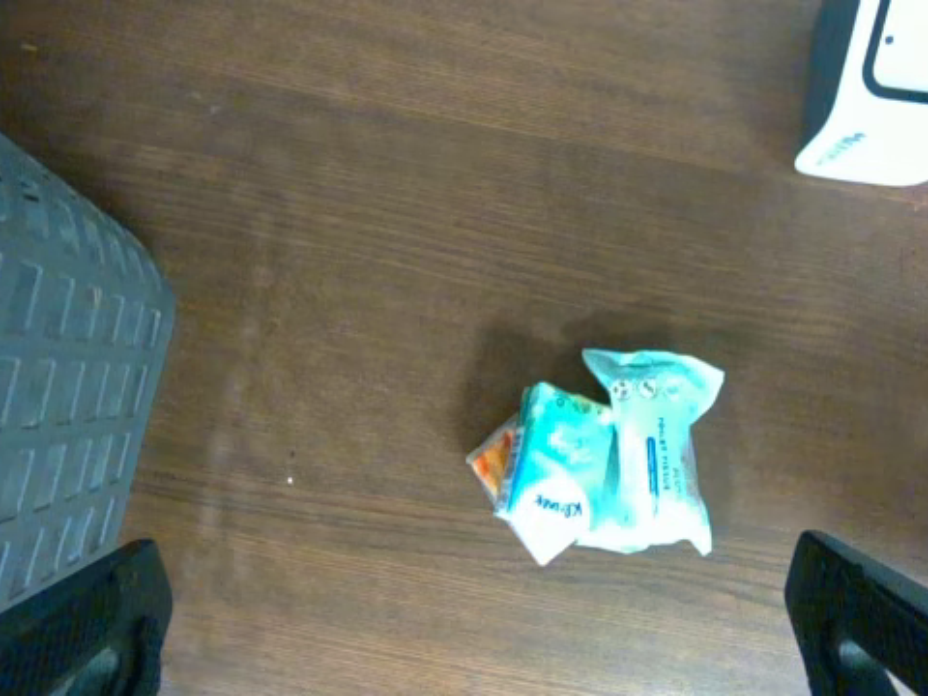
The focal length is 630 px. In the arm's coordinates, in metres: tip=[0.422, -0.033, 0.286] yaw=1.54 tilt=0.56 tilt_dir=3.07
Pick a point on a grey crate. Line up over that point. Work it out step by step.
Grey crate: at (20, 306)
Spot straight below the gripper: (469, 456)
Gap right in the picture ≈ -0.167 m
Gap up in the picture ≈ 0.063 m
Picture right, in the arm's axes = (cos(yaw), sin(yaw)) = (cos(1.54), sin(1.54)) = (0.031, 1.000)
Picture up, in the arm's axes = (-sin(yaw), cos(yaw)) = (-1.000, 0.031)
Move = gap right * picture right + gap up * picture up = -0.167 * (0.031, 1.000) + 0.063 * (-1.000, 0.031) = (-0.068, -0.165) m
Goal = tip + move = (0.422, -0.033) + (-0.068, -0.165) = (0.354, -0.198) m
Distance to move = sqrt((-0.068)^2 + (-0.165)^2) = 0.178 m
Lined up before the move (within 0.02 m)? 0.178 >= 0.02, so no
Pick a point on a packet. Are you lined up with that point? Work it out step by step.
Packet: at (664, 385)
Spot straight below the gripper: (469, 456)
Gap right in the picture ≈ 0.109 m
Gap up in the picture ≈ 0.041 m
Picture right, in the arm's axes = (cos(yaw), sin(yaw)) = (cos(1.54), sin(1.54)) = (0.031, 1.000)
Picture up, in the arm's axes = (-sin(yaw), cos(yaw)) = (-1.000, 0.031)
Move = gap right * picture right + gap up * picture up = 0.109 * (0.031, 1.000) + 0.041 * (-1.000, 0.031) = (-0.038, 0.110) m
Goal = tip + move = (0.422, -0.033) + (-0.038, 0.110) = (0.384, 0.077) m
Distance to move = sqrt((-0.038)^2 + 0.110^2) = 0.116 m
Lined up (within 0.02 m)? 0.116 >= 0.02, so no
